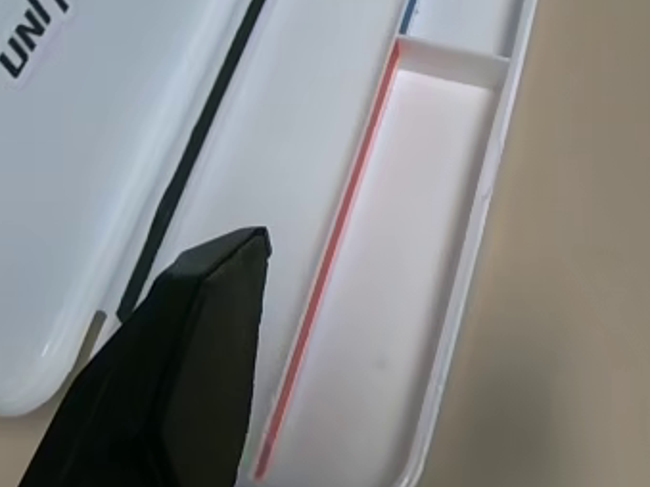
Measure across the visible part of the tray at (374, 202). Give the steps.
Actual span ≈ 8.5 cm
Edges: (197, 159), (482, 228)
Span in the image = √((482 - 197)² + (228 - 159)²) = 293 px
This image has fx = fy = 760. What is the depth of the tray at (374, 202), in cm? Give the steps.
Distance from the camera = focal length · actual span / span in the image = 760 · 8.5 / 293 = 22.0 cm
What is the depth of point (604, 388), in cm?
20.4
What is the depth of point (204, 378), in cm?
9.0
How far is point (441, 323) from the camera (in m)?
0.206
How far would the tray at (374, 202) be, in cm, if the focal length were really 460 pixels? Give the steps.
Distance from the camera = focal length · actual span / span in the image = 460 · 8.5 / 293 = 13.3 cm
